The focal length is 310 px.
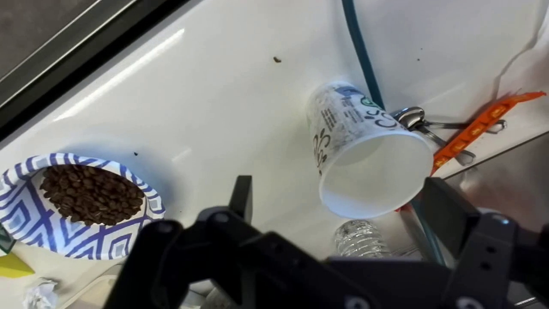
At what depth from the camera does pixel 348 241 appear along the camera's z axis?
42.5 centimetres

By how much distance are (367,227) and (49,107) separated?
401 millimetres

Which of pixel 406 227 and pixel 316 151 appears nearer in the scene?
pixel 316 151

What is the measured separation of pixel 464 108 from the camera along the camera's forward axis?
355 mm

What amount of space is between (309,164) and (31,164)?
272 mm

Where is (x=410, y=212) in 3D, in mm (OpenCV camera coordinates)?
(181, 77, 427)

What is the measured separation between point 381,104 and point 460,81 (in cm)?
9.1

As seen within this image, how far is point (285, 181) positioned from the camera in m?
0.38

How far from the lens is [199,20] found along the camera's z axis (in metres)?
0.26

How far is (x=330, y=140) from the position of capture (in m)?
0.24

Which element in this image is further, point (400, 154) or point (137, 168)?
point (137, 168)

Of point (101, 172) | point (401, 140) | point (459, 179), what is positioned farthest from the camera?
point (459, 179)

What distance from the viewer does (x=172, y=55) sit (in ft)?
0.90

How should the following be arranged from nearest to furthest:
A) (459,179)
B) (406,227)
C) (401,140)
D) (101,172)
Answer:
(401,140) → (101,172) → (459,179) → (406,227)

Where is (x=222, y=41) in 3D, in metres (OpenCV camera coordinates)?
(-0.047, -0.098, 0.272)

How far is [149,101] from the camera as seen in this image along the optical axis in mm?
295

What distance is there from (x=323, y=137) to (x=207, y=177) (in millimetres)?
164

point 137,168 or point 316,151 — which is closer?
point 316,151

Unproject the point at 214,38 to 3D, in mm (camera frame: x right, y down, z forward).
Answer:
(-54, -100, 269)

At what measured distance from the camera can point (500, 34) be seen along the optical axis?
12.07 inches

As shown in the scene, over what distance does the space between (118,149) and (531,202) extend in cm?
55.4

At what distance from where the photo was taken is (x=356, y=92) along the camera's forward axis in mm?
286

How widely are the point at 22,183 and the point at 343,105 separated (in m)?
0.31
